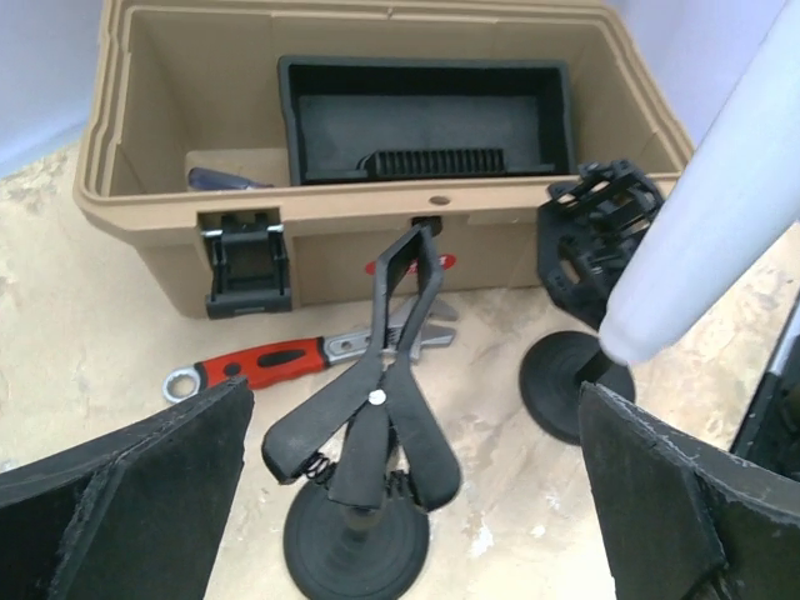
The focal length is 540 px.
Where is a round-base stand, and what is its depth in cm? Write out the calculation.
Location: (356, 561)
Opposite edges: (284, 536), (424, 561)
Size in the image = √((424 − 284)² + (561 − 536)²) = 142 px
Physical size ≈ 10.5 cm
Distance = focal length × physical size / size in the image = 540 × 10.5 / 142 = 39.9 cm
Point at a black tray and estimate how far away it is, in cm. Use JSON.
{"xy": [394, 119], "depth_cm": 53.5}
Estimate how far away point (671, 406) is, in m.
0.51
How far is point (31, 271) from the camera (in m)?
0.47
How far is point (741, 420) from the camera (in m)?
0.52
